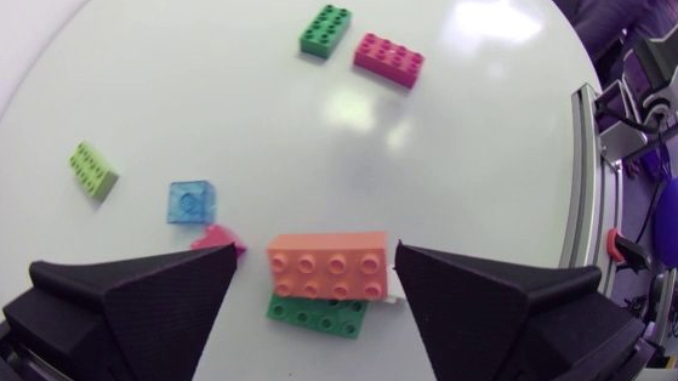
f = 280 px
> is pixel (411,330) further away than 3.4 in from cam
yes
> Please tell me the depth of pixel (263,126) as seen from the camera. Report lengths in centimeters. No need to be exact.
22
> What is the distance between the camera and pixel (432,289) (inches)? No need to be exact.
3
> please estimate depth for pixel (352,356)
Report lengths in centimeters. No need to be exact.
18
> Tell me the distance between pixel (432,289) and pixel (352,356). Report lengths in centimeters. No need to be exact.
13
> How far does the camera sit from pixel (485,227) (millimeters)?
214
